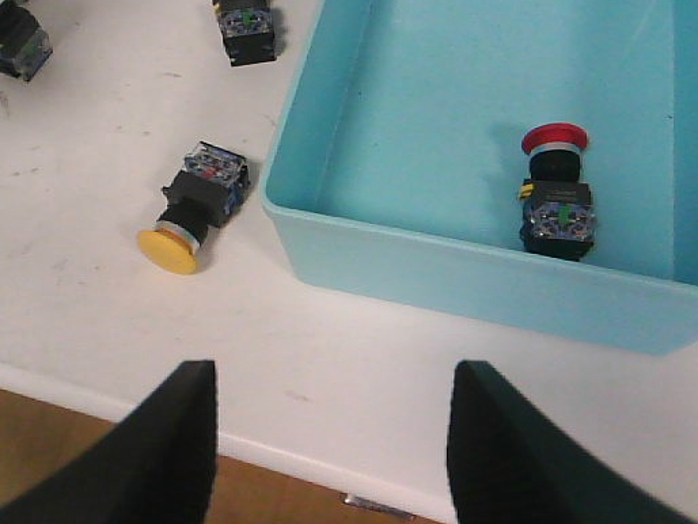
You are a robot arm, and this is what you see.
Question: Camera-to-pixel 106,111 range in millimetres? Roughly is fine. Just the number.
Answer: 460

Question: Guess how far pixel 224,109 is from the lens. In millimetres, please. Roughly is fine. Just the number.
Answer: 464

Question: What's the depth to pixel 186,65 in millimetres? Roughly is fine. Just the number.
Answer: 480

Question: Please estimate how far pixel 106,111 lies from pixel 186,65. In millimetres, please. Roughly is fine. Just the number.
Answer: 66

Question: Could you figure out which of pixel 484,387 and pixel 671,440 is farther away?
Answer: pixel 671,440

